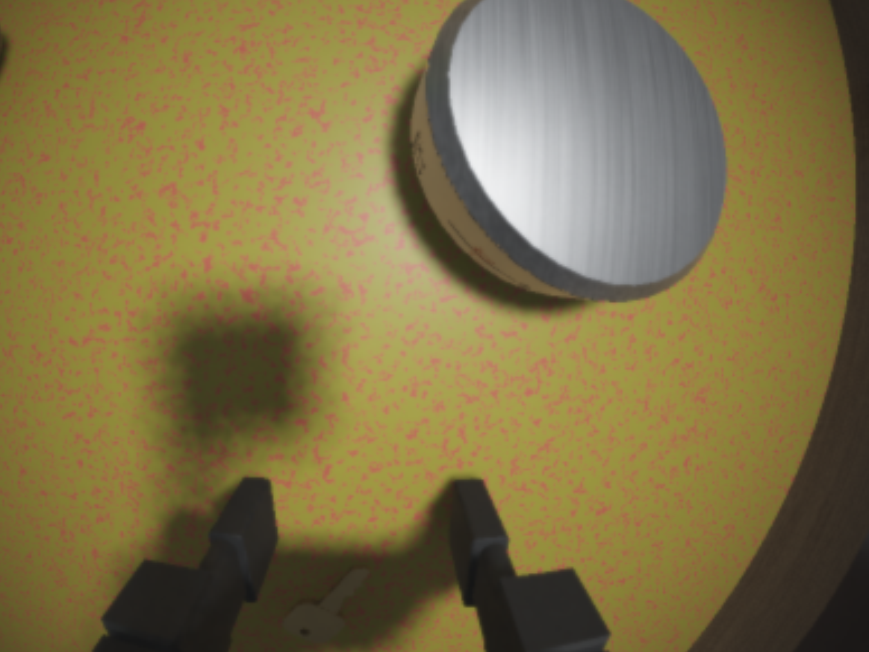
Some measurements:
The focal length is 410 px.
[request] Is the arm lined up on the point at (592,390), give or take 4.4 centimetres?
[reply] no
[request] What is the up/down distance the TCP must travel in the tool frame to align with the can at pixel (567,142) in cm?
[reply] up by 10.0
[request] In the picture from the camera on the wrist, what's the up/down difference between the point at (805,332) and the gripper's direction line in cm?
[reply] up by 5.5
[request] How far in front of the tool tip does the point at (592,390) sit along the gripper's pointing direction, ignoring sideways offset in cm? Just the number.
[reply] 0.7
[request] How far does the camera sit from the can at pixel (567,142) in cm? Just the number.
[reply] 7.2
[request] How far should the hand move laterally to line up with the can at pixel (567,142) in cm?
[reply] right by 4.4
